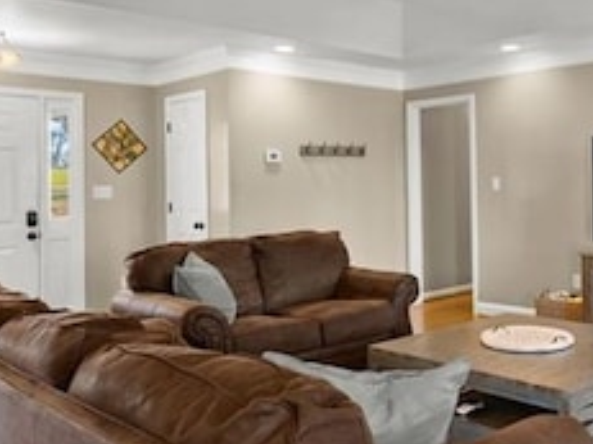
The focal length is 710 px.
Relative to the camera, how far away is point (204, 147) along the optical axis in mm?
6384

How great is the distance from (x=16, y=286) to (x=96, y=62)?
2.00 meters

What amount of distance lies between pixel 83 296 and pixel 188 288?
2.83m

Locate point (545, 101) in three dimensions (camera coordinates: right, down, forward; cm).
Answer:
(219, -106, 589)

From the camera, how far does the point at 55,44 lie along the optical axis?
6057mm

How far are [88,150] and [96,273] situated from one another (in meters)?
1.09

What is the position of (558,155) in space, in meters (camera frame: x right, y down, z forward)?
(2.27, -0.58, 5.80)

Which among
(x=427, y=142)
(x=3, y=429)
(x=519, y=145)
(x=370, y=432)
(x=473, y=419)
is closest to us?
(x=370, y=432)

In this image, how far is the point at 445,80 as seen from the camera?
6.82 metres

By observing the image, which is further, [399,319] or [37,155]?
[37,155]

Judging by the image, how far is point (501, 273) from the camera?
6393 mm

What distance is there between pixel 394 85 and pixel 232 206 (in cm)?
226

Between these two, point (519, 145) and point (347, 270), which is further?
point (519, 145)

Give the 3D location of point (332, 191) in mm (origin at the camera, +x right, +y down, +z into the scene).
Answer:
(387, -308, 6822)

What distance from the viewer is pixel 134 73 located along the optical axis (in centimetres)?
692

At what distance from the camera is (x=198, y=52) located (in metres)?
6.23

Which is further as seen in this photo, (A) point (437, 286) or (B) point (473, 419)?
(A) point (437, 286)

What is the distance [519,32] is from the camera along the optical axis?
17.6 ft

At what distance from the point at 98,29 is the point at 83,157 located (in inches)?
62.9

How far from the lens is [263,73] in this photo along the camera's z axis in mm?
6306

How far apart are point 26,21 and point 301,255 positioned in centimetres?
248

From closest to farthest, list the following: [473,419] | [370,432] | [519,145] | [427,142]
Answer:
[370,432], [473,419], [519,145], [427,142]

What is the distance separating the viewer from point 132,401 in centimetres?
153
